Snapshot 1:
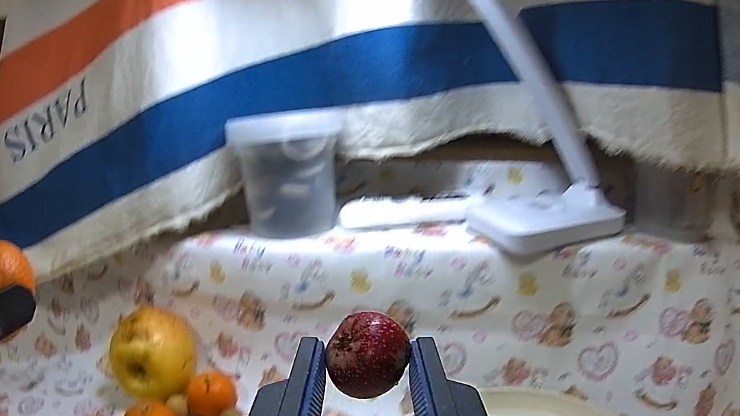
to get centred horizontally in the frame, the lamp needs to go left.
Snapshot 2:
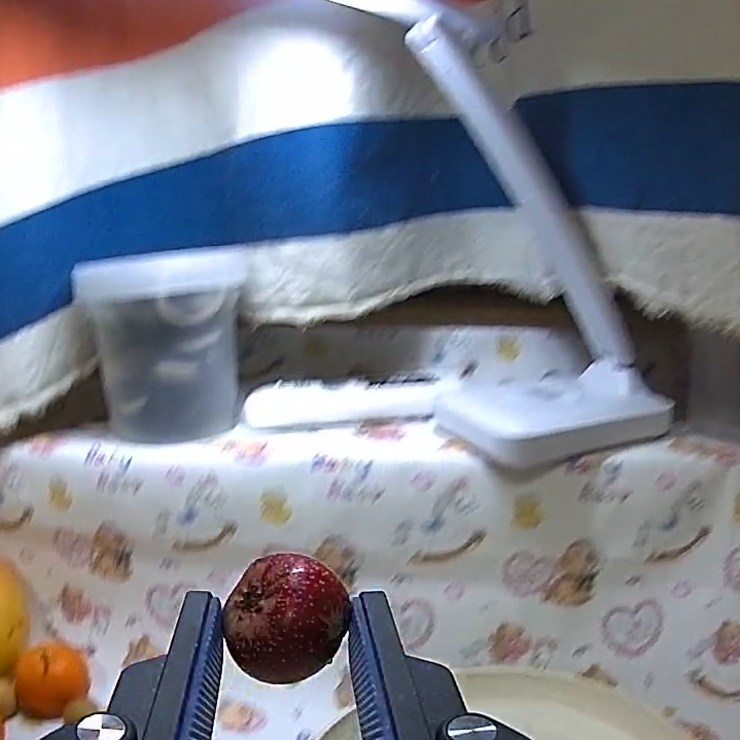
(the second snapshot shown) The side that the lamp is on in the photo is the right.
